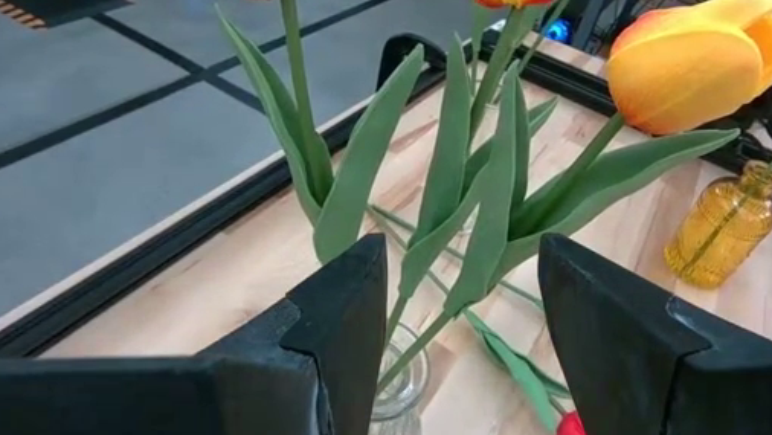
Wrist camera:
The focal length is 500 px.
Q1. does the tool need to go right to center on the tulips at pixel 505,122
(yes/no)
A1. yes

